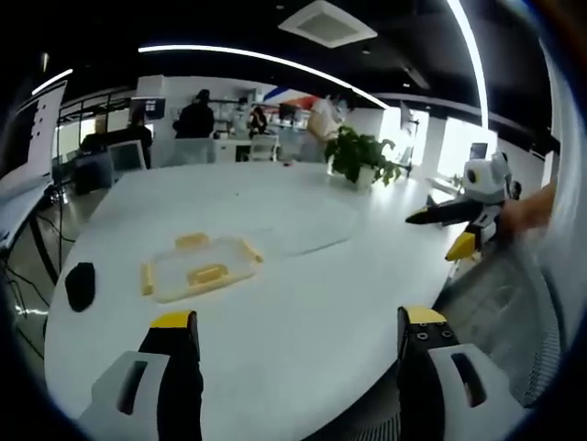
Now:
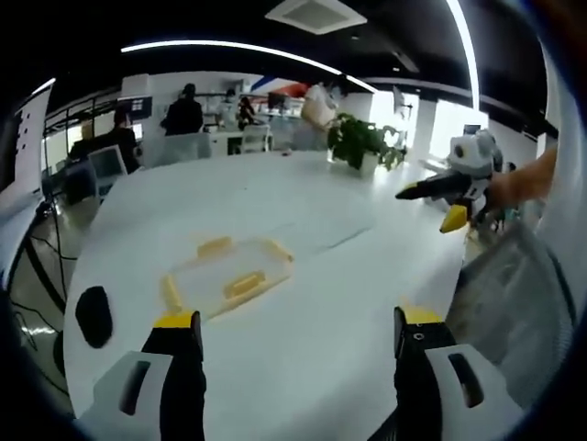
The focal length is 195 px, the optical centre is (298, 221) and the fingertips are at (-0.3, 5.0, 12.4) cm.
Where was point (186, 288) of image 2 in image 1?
[161, 273]
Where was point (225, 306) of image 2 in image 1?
[188, 292]
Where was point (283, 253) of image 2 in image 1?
[252, 253]
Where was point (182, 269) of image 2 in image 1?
[163, 258]
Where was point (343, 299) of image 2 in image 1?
[301, 302]
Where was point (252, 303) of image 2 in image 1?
[215, 293]
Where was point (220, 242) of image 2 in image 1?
[196, 237]
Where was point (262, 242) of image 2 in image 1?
[236, 241]
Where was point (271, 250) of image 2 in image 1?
[242, 249]
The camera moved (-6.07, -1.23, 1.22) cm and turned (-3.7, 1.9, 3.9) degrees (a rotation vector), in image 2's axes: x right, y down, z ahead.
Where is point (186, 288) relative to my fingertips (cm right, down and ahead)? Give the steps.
In image 1: (161, 273)
Lens distortion: too large to triangulate
Estimated depth ≈ 22.9 cm
Right of the camera ≈ -15.6 cm
Down from the camera ≈ 9.4 cm
From the fingertips = (right, down, depth) - fingertips = (-15.6, 9.4, 22.9) - (-0.3, 5.0, 12.4) = (-15.3, 4.4, 10.5) cm
Between the fingers? no
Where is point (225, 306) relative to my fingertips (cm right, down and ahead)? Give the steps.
In image 1: (188, 292)
Lens distortion: too large to triangulate
Estimated depth ≈ 21.2 cm
Right of the camera ≈ -9.0 cm
Down from the camera ≈ 10.5 cm
From the fingertips = (right, down, depth) - fingertips = (-9.0, 10.5, 21.2) - (-0.3, 5.0, 12.4) = (-8.7, 5.5, 8.8) cm
Between the fingers? no
